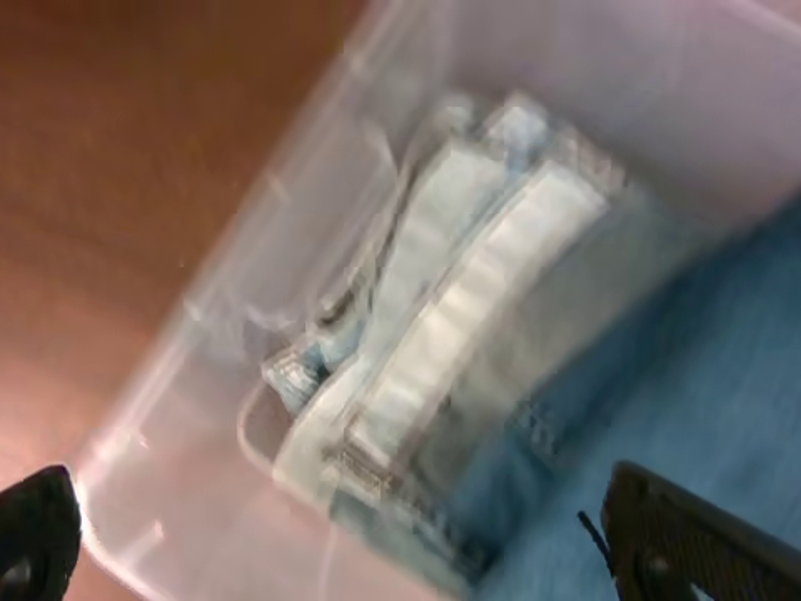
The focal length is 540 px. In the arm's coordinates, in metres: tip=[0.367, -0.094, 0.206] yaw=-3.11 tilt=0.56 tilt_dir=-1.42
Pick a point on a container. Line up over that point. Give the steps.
Container: at (720, 89)
Where the gripper would land: (370, 407)
Gap right in the picture ≈ 0.172 m
Gap up in the picture ≈ 0.157 m
Picture right, in the arm's axes = (cos(yaw), sin(yaw)) = (cos(-3.11), sin(-3.11)) = (-1.000, -0.032)
Picture up, in the arm's axes = (-sin(yaw), cos(yaw)) = (0.032, -1.000)
Move = gap right × picture right + gap up × picture up = 0.172 × (-1.000, -0.032) + 0.157 × (0.032, -1.000) = (-0.167, -0.163) m
Target = tip + move = (0.367, -0.094) + (-0.167, -0.163) = (0.200, -0.257) m
Length of the move = √((-0.167)² + (-0.163)²) = 0.233 m
Lined up already (within 0.02 m)? 0.233 ≥ 0.02, so no
